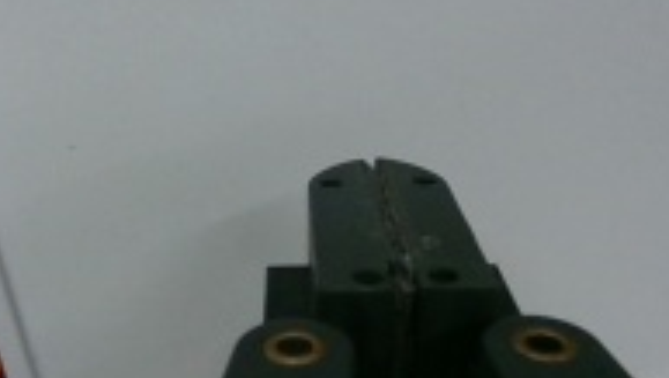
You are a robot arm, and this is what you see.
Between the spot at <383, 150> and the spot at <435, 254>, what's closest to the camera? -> The spot at <435, 254>.
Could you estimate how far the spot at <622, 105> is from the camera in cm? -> 14 centimeters.
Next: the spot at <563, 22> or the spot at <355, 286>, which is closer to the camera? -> The spot at <355, 286>.
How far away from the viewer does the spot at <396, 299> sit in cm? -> 8 centimeters.
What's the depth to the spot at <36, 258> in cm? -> 10 centimeters.
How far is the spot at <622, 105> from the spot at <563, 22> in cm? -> 3 centimeters.
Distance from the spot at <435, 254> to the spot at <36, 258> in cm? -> 5 centimeters.
